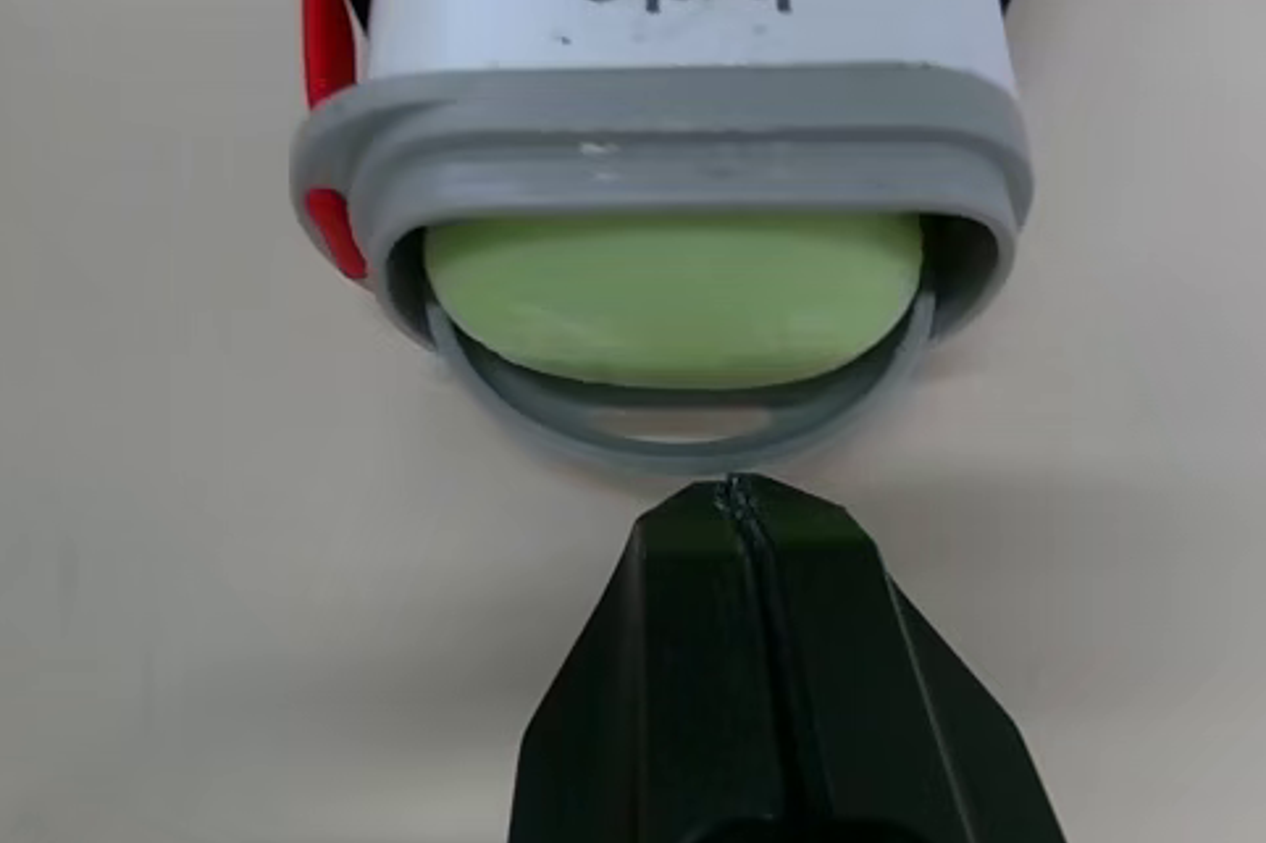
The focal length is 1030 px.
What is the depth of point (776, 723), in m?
0.062
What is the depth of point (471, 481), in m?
0.114
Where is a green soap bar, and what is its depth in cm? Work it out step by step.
Location: (720, 298)
Endpoints: (439, 300), (910, 300)
Apparent size = 910 − 439 = 471 px
Physical size ≈ 4.5 cm
Depth = focal length × physical size / apparent size = 1030 × 4.5 / 471 = 9.8 cm
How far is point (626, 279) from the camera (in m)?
0.095
